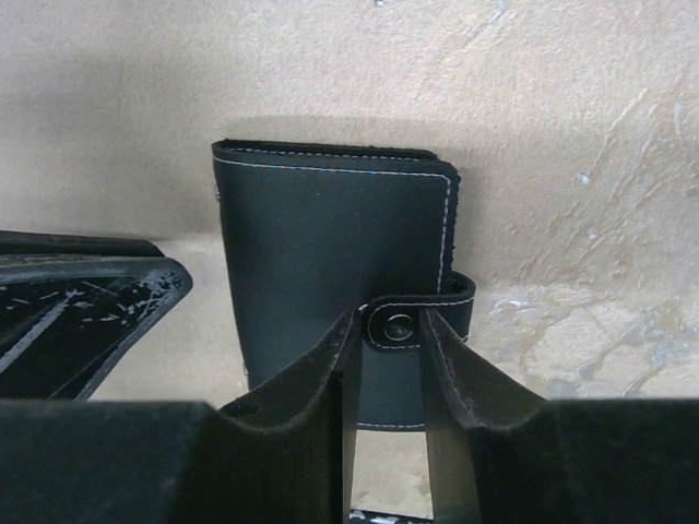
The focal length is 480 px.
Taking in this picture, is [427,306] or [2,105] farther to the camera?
[2,105]

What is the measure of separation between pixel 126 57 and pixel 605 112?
14.8 cm

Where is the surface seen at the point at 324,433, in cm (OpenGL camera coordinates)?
(-0.4, -2.6, -7.3)

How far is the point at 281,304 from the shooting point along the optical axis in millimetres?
163

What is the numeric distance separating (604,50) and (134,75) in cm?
14.3

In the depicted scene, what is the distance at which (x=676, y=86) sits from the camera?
0.124 m

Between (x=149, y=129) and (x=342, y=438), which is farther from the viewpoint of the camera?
(x=149, y=129)

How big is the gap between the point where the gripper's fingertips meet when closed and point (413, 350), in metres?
0.019

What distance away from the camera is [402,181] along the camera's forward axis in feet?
0.455

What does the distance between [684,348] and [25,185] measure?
0.250m

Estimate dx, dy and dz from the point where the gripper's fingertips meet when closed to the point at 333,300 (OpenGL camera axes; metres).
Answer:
(-0.018, 0.005, -0.010)

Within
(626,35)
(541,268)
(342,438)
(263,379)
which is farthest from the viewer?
(263,379)

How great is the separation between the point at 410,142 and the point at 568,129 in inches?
1.87

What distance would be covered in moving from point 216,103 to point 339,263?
65 mm

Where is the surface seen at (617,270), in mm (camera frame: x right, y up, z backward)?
(90, -3, -151)

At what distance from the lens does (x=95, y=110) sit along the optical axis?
0.168 m

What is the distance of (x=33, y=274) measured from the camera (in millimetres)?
123

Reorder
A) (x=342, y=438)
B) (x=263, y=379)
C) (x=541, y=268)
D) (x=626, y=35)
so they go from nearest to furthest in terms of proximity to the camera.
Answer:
(x=342, y=438) → (x=626, y=35) → (x=541, y=268) → (x=263, y=379)

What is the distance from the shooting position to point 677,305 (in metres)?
0.151

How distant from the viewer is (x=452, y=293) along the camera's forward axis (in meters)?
0.154

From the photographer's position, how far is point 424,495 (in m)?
0.223

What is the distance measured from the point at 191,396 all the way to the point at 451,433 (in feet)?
0.594

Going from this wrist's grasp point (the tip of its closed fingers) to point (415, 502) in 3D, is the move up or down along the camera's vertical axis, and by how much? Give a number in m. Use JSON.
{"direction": "down", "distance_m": 0.100}

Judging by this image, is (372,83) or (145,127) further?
(145,127)

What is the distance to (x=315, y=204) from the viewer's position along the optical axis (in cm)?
14.6

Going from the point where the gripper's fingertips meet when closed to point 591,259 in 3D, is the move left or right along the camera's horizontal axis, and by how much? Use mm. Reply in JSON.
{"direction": "right", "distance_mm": 68}

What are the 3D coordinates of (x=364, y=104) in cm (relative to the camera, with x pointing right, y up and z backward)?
(0.5, 4.8, -14.6)
